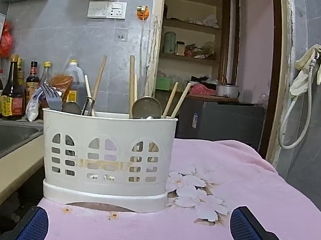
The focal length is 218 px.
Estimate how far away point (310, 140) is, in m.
0.839
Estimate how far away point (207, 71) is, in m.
2.165
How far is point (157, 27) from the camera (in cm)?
86.5
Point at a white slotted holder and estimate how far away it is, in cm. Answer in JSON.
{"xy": [109, 156], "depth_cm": 26.9}
